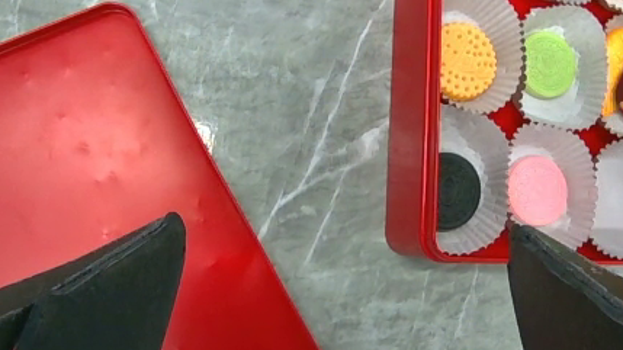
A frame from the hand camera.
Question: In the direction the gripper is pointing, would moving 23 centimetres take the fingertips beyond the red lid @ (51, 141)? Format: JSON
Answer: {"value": true}

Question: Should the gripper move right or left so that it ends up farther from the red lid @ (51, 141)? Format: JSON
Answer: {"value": "right"}

